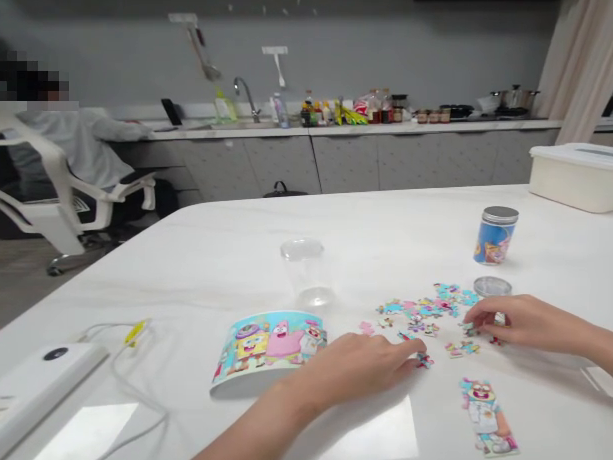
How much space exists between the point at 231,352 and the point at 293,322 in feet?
0.242

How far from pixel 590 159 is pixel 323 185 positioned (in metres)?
1.703

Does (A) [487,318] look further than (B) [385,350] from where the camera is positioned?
Yes

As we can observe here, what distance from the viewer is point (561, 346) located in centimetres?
23.0

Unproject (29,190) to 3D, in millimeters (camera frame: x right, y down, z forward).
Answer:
(-1306, -233, 1994)

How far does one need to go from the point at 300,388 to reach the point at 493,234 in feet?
1.279

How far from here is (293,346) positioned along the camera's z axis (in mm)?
336

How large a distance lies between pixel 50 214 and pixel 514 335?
2176 mm

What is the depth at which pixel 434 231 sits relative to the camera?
0.569 meters

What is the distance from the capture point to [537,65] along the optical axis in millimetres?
1953

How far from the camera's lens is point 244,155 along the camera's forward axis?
2220 mm

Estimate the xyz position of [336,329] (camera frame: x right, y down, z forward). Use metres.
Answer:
(0.039, 0.173, 0.395)

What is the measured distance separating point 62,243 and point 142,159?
77.8 cm

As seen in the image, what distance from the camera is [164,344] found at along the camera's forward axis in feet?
1.418

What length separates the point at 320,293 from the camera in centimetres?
46.7

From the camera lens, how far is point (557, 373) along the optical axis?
0.830 feet

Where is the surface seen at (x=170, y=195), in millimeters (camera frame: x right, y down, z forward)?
(-850, -289, 2425)

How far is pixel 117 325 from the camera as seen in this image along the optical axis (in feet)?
1.590

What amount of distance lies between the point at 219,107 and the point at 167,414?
102.68 inches
